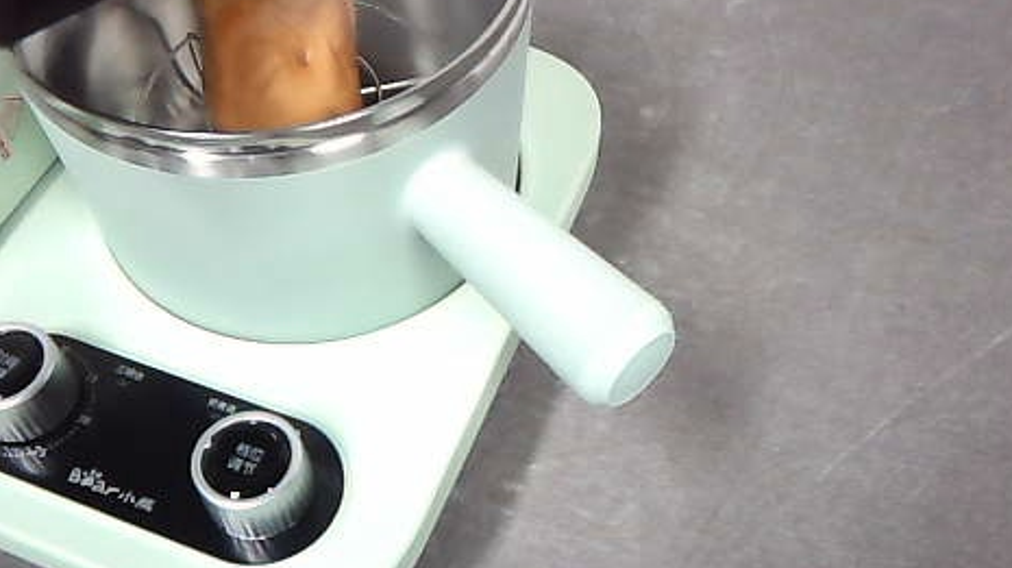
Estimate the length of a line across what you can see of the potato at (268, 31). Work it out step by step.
True span ≈ 4.5 cm
Edge pixels: (202, 40), (353, 21)
Span in pixels = sqrt((353 - 202)^2 + (40 - 21)^2) = 152 px
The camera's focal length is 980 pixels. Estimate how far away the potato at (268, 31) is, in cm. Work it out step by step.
Distance = focal length * true span / span in pixels = 980 * 4.5 / 152 = 29.0 cm
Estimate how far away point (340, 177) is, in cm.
26.4
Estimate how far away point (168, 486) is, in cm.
30.0
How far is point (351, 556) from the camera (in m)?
0.289
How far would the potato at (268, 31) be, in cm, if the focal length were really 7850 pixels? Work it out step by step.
Distance = focal length * true span / span in pixels = 7850 * 4.5 / 152 = 232.4 cm
